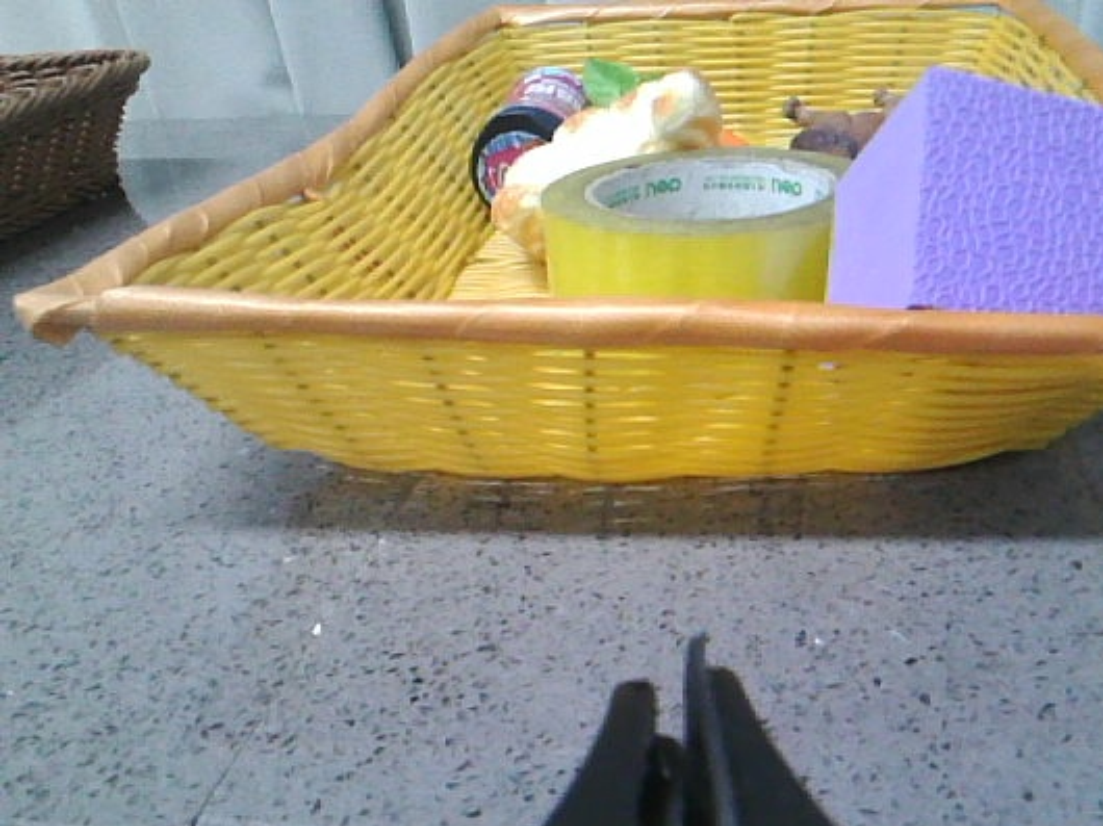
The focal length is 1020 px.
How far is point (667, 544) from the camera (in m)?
0.264
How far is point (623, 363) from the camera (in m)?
0.243
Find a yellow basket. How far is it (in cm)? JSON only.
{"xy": [450, 369], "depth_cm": 25.1}
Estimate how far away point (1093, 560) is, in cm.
24.6
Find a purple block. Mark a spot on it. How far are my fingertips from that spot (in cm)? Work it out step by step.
Where the fingertips would meet: pixel (685, 756), depth ≈ 11.7 cm
Purple block: pixel (995, 196), depth ≈ 23.8 cm
Forward = object depth − fingertip depth = 23.8 − 11.7 = 12.1 cm
Right of the fingertips ≈ 7.5 cm
Down from the fingertips ≈ -9.6 cm
Total distance = √(forward² + right² + down²) = √(12.1² + 7.5² + (-9.6)²) = 17.2 cm
